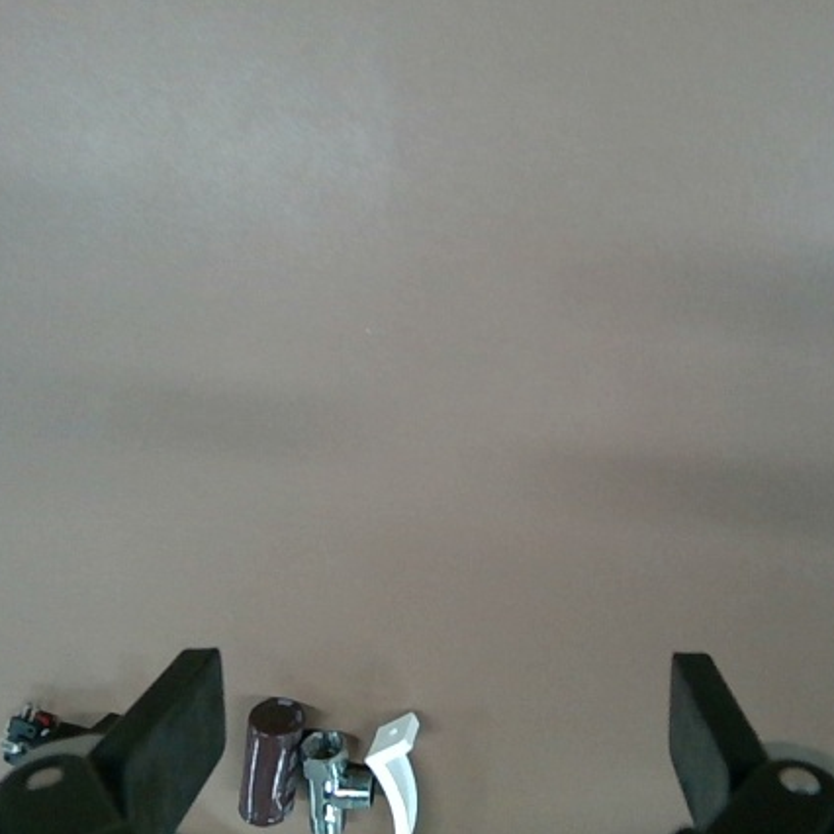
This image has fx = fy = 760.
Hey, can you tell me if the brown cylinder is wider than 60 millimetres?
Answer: no
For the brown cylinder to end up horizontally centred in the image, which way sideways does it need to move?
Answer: right
